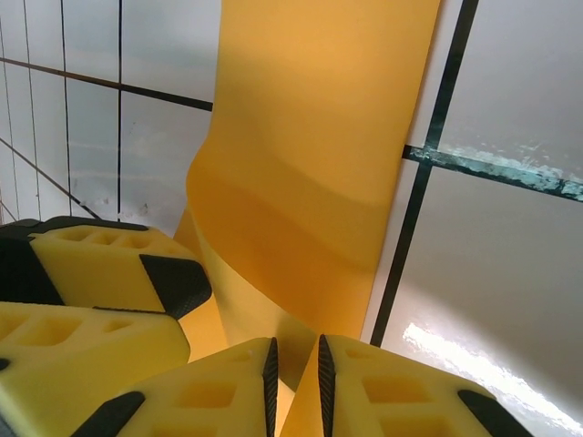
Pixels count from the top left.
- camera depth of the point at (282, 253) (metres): 0.140
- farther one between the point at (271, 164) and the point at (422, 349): point at (271, 164)
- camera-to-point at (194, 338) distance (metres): 0.179
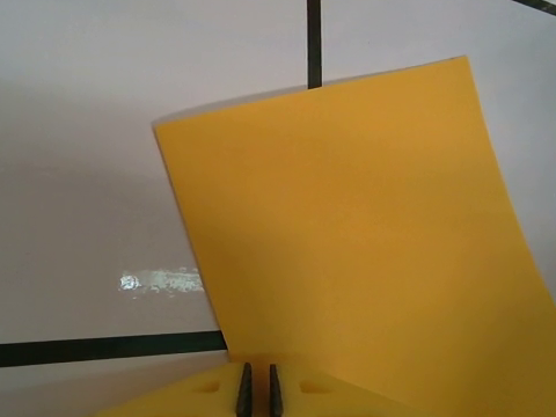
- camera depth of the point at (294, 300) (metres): 0.101
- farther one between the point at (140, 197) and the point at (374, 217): point at (374, 217)
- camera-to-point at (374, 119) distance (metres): 0.117
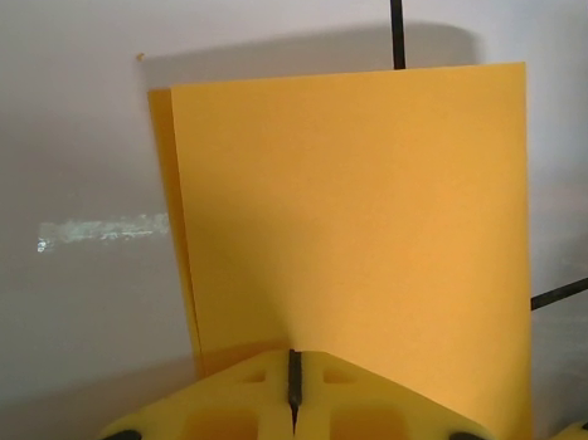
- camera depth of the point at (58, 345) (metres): 0.074
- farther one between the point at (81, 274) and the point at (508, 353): point at (508, 353)
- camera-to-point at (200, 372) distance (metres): 0.088
